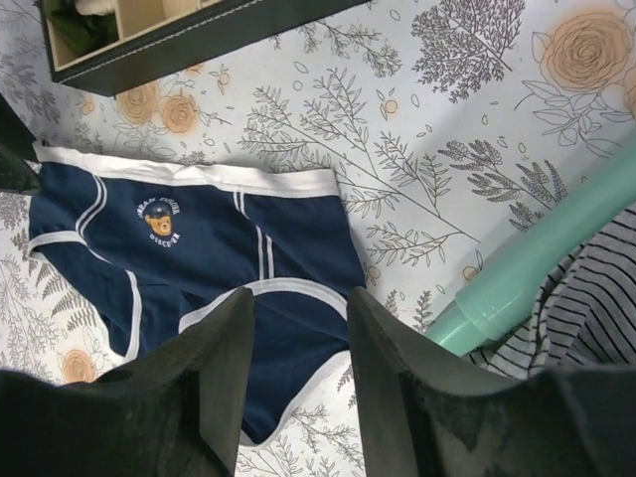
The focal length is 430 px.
The remaining forward travel before the fingers are even with the underwear at pixel [159, 236] is 12 centimetres.
To reach the underwear at pixel [159, 236], the hand has to go left.
